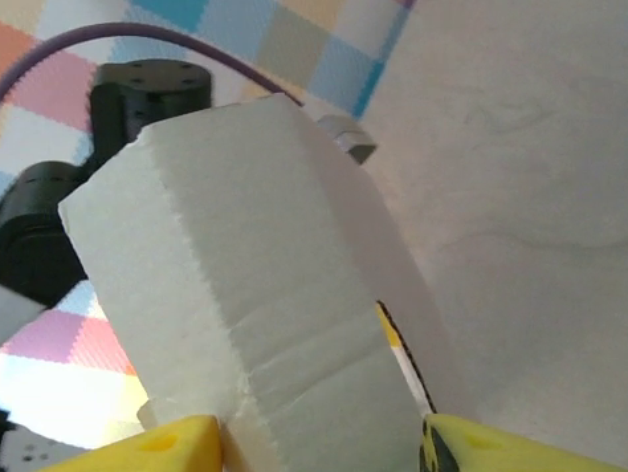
Q1. whether pixel (562,422) is farther from the viewer than pixel (276,48)
Answer in JSON.
A1. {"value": false}

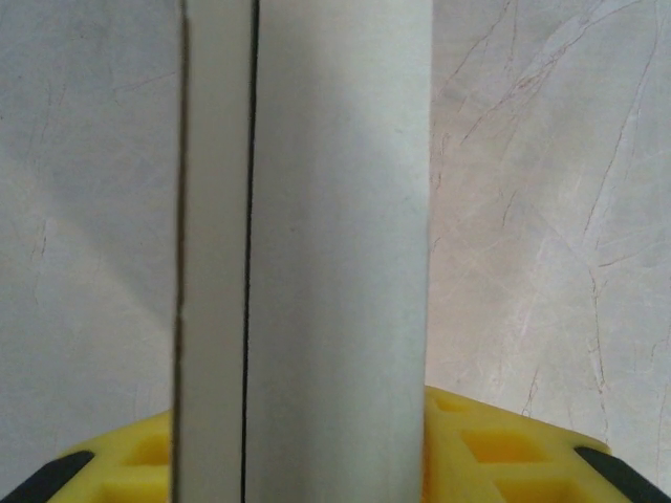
Q2. whether pixel (338,201) is farther from the viewer than pixel (649,194)
Answer in JSON.
A2. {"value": false}

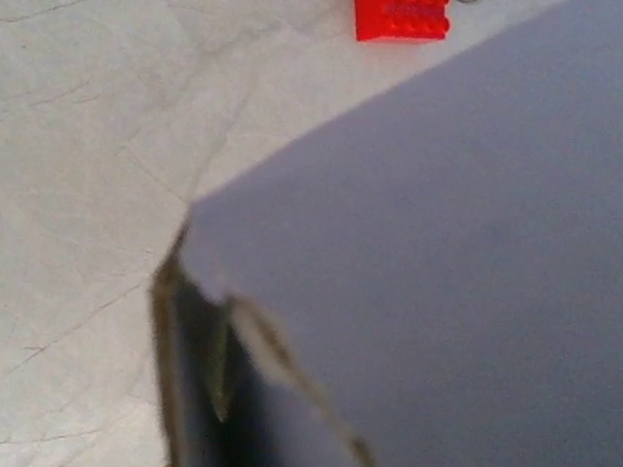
Q3. whether pixel (101,320) is farther from the viewer than pixel (340,66)
Answer in JSON.
A3. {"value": false}

